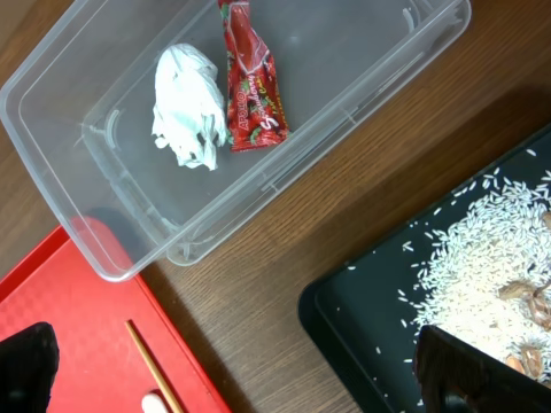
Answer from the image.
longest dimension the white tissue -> 10.1 cm
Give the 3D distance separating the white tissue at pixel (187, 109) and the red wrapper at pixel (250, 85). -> 5.8 cm
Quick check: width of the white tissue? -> 6.2 cm
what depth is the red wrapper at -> 31.3 cm
